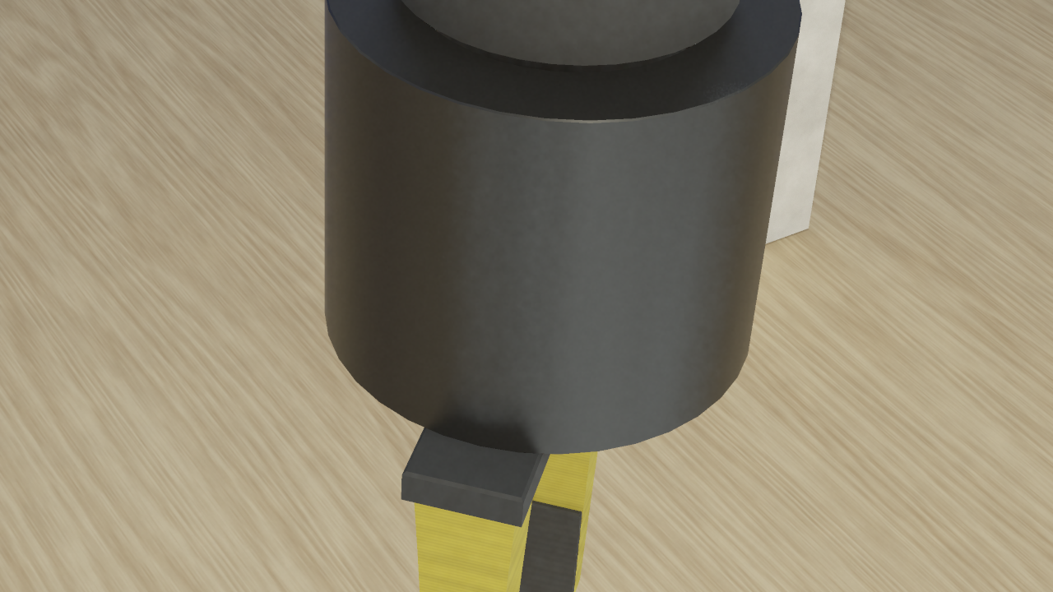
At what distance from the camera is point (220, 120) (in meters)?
2.330

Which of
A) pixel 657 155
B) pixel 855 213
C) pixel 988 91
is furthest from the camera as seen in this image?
pixel 988 91

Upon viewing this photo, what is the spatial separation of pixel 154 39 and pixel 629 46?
2.234 meters

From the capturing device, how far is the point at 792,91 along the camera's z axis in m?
2.083

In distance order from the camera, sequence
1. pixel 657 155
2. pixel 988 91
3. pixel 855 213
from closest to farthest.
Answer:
1. pixel 657 155
2. pixel 855 213
3. pixel 988 91

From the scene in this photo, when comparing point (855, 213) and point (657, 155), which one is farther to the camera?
point (855, 213)

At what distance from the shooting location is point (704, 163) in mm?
294

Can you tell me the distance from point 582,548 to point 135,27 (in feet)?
7.019

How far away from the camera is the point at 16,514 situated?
1.822 m

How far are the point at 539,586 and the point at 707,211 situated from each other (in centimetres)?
14.4

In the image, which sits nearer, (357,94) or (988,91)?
(357,94)

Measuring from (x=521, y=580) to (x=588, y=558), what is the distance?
140.1 centimetres

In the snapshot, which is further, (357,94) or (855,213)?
(855,213)

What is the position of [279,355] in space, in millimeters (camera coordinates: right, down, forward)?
(-235, 57, 2011)

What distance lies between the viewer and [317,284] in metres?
2.102

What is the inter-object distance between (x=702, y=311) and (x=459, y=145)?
49 millimetres

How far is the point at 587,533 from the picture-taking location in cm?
183.9

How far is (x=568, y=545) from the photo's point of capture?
415mm

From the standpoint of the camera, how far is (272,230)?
2171 mm

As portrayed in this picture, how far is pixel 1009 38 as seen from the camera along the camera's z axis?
8.415 feet

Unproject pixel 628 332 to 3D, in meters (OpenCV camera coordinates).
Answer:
(0.015, 0.005, 0.307)

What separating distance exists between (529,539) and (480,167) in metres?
0.144

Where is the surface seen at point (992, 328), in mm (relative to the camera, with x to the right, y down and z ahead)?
(462, 32, 2102)
